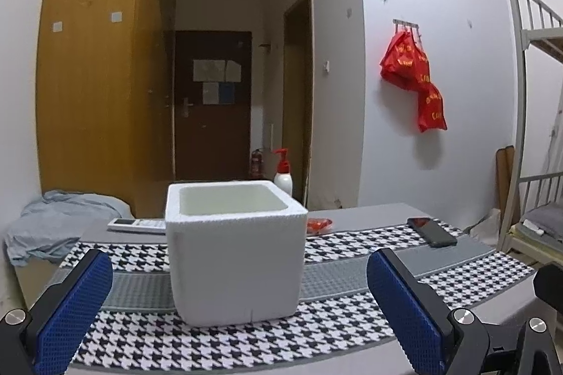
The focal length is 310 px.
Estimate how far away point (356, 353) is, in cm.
31.2
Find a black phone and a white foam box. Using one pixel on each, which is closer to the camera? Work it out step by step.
Black phone: at (435, 236), depth ≈ 61.1 cm
White foam box: at (235, 238), depth ≈ 35.7 cm
Compare the depths: 35.7 < 61.1
Closer to the camera: white foam box
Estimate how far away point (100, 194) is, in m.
1.610
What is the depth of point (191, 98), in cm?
406.4
